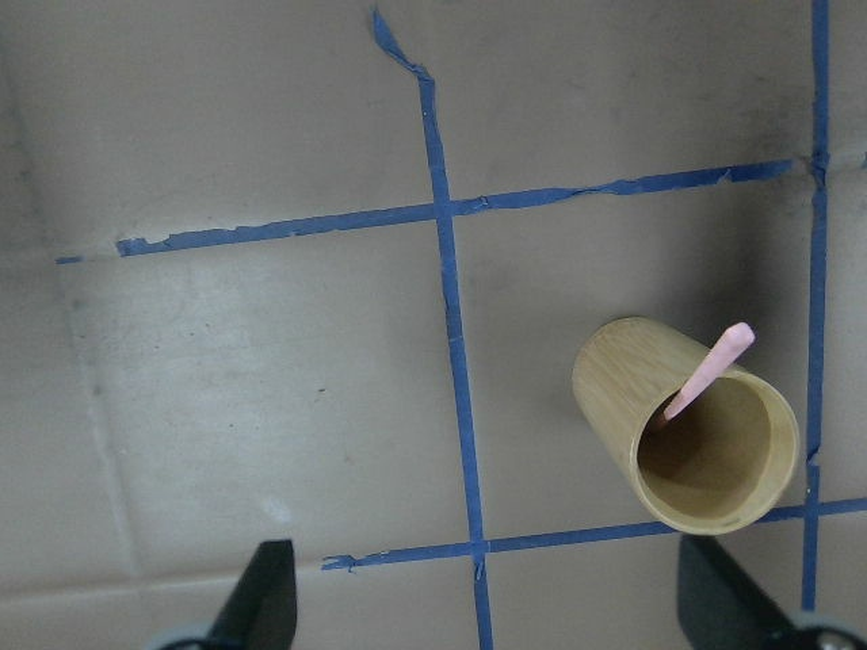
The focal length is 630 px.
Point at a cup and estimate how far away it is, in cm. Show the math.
Position in the image: (709, 473)
Endpoints: (573, 370), (782, 491)
Size in pixels = √((782 - 573)² + (491 - 370)²) = 241 px
Actual size ≈ 13.8 cm
Distance from the camera = focal length · actual size / size in pixels = 630 · 13.8 / 241 = 36.1 cm
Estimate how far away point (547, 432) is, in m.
0.426
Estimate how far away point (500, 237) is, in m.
0.398
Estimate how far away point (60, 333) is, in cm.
41.0
